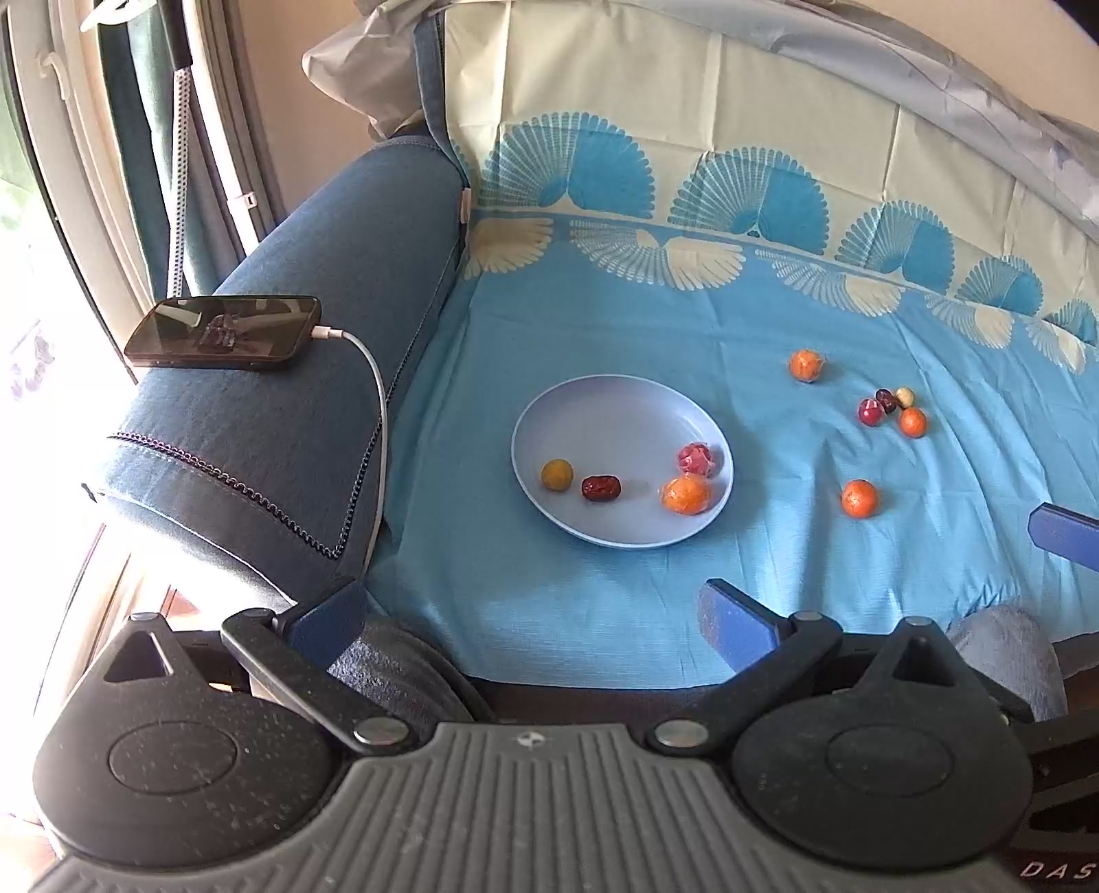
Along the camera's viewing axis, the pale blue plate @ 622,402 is 489 mm out.
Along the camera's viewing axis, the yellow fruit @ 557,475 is 419 mm out.
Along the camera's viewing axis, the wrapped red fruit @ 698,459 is 425 mm out.
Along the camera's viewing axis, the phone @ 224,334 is 316 mm out.
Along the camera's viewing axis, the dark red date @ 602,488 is 412 mm out.
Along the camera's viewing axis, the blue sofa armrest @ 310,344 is 338 mm out.
